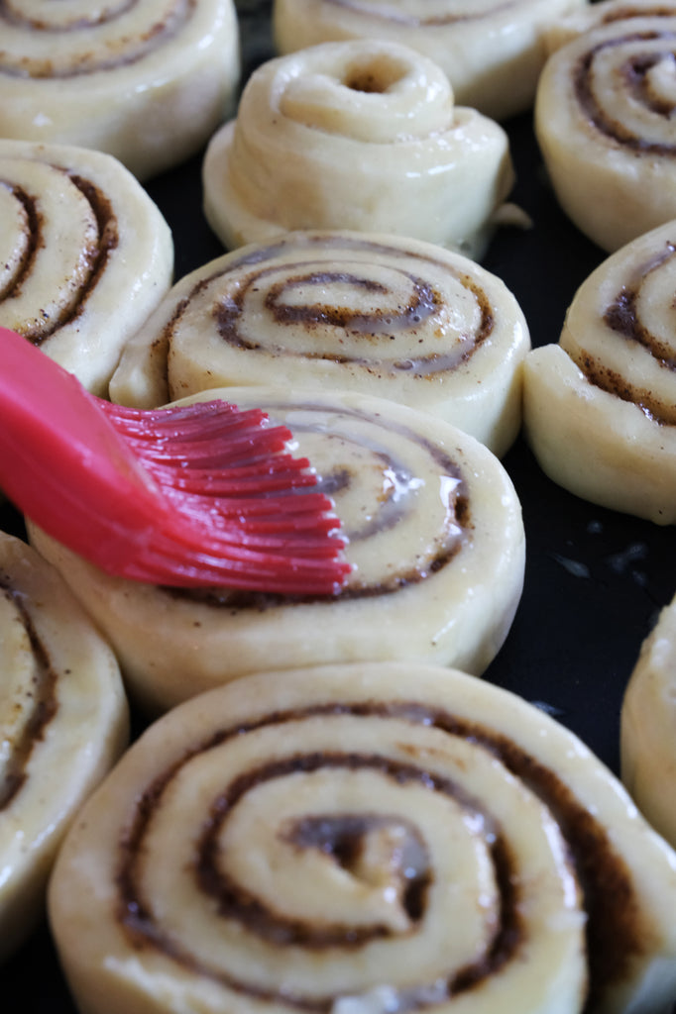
Looking at this photo, would you say the surface at x=379, y=663 is nearer to the camera than the surface at x=391, y=157? -> yes
between the surface at x=516, y=394 and the cinnamon roll at x=393, y=554 which is further from camera -> the surface at x=516, y=394
From the viewpoint of this shot, is the surface at x=544, y=578 under 400 mm away? -> yes
What is the distance between the cinnamon roll at x=393, y=554 and the surface at x=379, y=663, measured point to point (millimeters)? -> 19 mm
